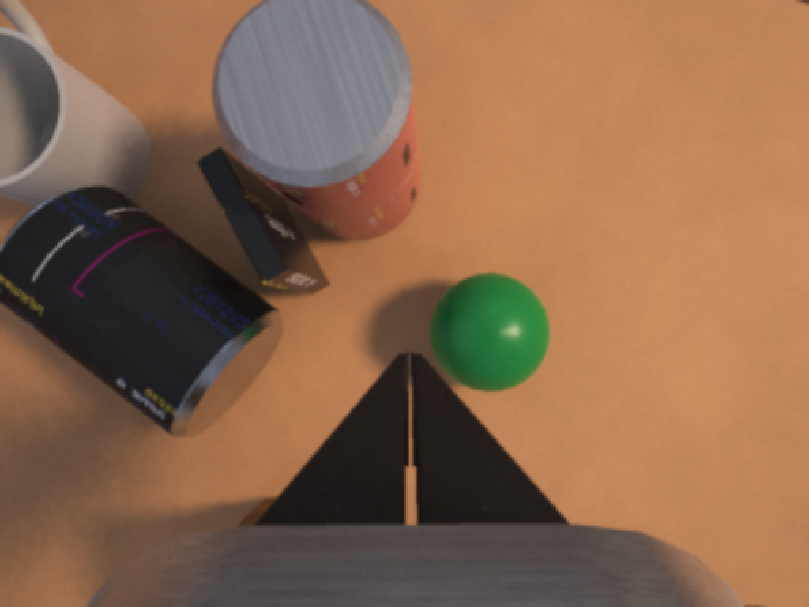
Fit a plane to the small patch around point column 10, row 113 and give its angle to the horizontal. 89°
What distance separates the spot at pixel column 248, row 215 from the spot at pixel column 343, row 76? 67mm
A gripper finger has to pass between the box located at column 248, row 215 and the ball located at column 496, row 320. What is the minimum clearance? 58mm
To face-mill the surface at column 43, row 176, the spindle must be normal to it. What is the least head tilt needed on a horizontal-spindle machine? 0°
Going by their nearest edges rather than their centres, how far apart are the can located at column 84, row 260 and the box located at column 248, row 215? 13mm
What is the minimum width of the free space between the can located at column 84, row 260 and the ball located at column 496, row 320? 72mm
